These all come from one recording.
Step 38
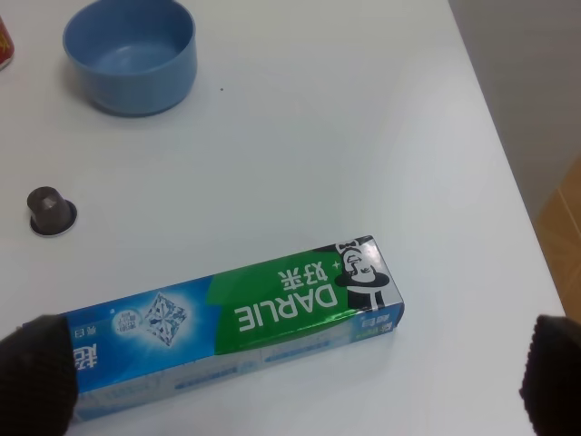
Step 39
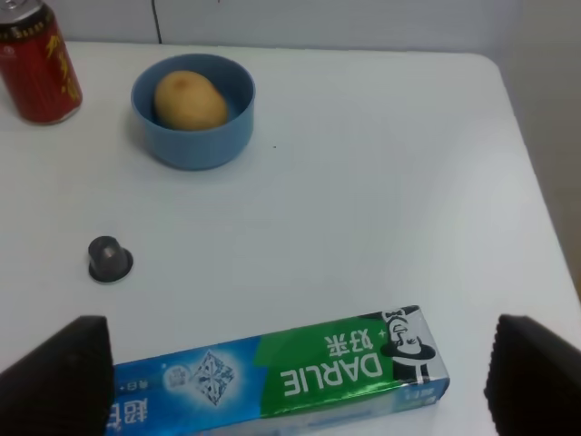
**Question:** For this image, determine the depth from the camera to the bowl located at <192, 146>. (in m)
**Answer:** 0.484 m

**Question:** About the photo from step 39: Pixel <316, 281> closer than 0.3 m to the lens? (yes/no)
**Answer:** no

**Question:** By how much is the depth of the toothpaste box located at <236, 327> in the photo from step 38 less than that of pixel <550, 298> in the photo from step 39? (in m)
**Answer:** 0.112 m

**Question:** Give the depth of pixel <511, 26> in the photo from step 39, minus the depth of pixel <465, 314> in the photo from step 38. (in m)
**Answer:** 0.245 m

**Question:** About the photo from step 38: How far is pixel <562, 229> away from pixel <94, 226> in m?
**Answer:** 1.124 m

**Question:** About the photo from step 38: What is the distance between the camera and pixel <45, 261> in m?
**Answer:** 0.399 m

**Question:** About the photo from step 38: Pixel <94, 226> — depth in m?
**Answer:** 0.419 m

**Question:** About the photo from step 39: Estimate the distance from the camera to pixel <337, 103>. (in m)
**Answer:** 0.590 m

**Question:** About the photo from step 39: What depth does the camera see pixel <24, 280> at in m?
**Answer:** 0.434 m

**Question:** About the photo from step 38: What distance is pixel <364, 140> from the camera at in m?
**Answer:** 0.481 m

